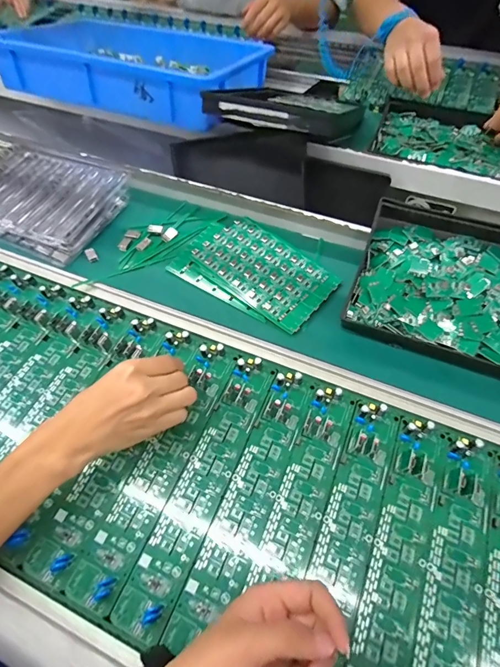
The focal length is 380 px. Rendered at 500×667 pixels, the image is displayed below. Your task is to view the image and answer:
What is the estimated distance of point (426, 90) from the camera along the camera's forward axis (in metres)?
0.63

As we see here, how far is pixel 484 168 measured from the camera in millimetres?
575

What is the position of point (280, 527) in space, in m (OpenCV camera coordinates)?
(0.029, 0.183, 0.356)

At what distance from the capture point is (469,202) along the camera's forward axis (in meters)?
0.56

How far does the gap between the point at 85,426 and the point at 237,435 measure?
6.03 inches

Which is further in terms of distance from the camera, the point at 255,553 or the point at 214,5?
the point at 214,5

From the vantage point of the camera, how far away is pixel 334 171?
1.957ft

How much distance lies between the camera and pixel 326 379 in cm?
43.5

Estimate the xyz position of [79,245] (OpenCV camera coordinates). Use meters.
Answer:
(-0.238, -0.123, 0.527)

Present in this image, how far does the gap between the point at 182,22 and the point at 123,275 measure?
84.7 centimetres

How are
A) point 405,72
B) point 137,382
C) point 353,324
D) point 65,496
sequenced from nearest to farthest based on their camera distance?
1. point 137,382
2. point 65,496
3. point 353,324
4. point 405,72

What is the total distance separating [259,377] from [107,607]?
254 mm

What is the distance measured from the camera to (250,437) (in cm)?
40.2

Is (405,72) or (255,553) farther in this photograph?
(405,72)

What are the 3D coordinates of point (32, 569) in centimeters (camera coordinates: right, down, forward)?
(-19.7, 21.3, 34.1)

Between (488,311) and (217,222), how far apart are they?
14.65 inches

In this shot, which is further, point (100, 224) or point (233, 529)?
point (100, 224)

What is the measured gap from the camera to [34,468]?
318mm

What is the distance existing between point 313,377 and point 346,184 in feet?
1.12

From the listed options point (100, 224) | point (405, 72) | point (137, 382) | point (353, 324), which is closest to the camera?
point (137, 382)

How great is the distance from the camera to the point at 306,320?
46.2 centimetres

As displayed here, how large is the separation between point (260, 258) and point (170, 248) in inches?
5.22

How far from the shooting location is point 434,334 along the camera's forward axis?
42.5cm
